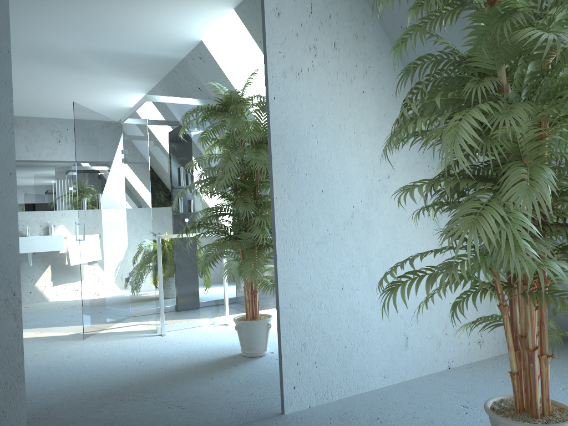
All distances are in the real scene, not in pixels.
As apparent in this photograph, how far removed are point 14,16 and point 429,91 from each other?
1.61m

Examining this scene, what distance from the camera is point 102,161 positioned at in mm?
2020

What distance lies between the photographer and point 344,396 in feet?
8.39

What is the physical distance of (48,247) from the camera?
6.26ft

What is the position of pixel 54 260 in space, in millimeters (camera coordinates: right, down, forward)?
(-894, 185, 1917)

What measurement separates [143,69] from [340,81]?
104 centimetres

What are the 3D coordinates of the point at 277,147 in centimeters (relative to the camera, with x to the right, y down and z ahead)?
(-3, -32, 241)

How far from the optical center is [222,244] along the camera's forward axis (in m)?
2.27

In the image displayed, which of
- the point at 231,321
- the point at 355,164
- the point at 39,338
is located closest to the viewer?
the point at 39,338

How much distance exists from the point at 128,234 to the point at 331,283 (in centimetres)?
105

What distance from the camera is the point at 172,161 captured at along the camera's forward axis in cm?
217

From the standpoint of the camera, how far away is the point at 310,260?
8.15 ft

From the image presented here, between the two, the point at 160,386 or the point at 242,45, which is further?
the point at 242,45

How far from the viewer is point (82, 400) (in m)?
1.95

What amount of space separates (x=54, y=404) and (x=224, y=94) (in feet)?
4.89

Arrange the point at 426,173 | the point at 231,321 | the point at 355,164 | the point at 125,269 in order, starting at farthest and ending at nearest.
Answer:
the point at 426,173, the point at 355,164, the point at 231,321, the point at 125,269

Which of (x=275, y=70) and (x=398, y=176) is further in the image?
(x=398, y=176)

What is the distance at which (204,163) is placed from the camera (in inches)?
88.1

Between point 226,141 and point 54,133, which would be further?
point 226,141

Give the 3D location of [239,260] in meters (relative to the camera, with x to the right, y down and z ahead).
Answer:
(-0.21, 0.23, 2.31)

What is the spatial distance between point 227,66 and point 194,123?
0.33 m

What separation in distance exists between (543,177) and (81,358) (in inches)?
69.7

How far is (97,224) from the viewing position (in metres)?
2.00
